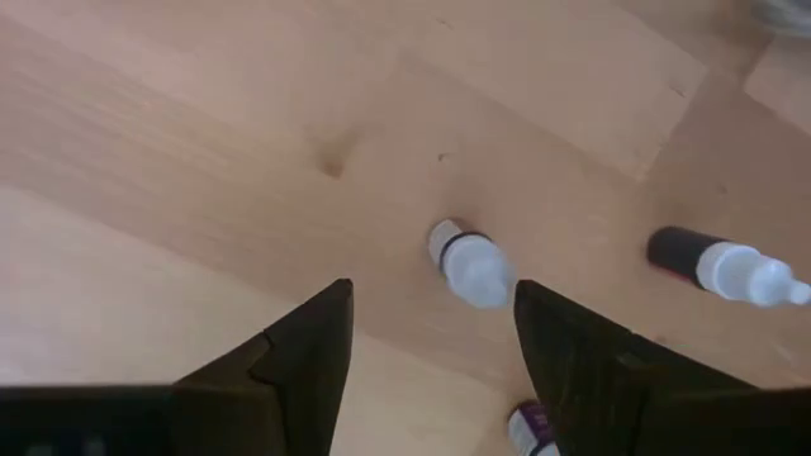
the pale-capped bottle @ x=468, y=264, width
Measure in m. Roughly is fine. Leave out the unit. 0.02
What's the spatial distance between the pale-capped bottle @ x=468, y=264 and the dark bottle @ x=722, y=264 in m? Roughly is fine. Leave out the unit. 0.08
